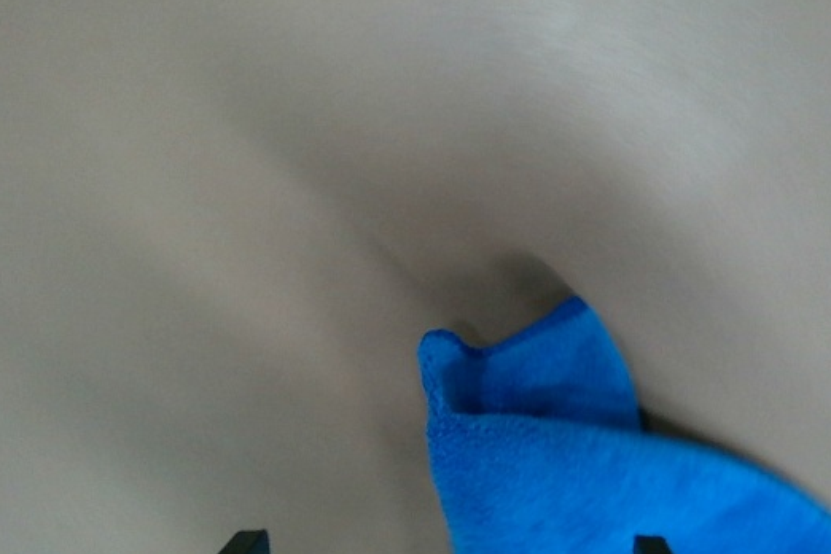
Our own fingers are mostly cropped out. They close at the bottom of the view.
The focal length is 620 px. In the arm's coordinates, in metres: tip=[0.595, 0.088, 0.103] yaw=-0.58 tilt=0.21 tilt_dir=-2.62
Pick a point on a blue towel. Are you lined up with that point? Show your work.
Blue towel: pixel (551, 476)
Going straight down, the gripper lands at: (475, 466)
Offset right in the image ≈ 0.025 m
Offset up in the image ≈ -0.010 m
Image right, in the arm's axes = (cos(yaw), sin(yaw)) = (cos(-0.58), sin(-0.58)) = (0.836, -0.548)
Image up, in the arm's axes = (-sin(yaw), cos(yaw)) = (0.548, 0.836)
Move = offset right × image right + offset up × image up = 0.025 × (0.836, -0.548) + (-0.010) × (0.548, 0.836) = (0.015, -0.022) m
Goal = tip + move = (0.595, 0.088) + (0.015, -0.022) = (0.610, 0.066) m
Length of the move = √(0.015² + (-0.022)²) = 0.027 m
Lined up (within 0.02 m)? 0.027 ≥ 0.02, so no
